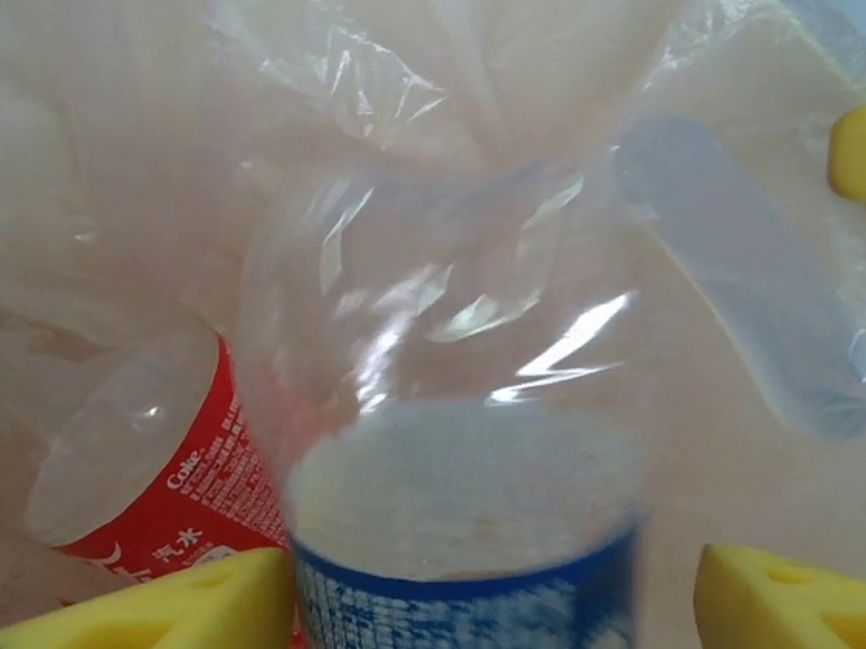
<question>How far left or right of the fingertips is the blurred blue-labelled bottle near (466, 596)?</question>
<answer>Left by 0.3 cm</answer>
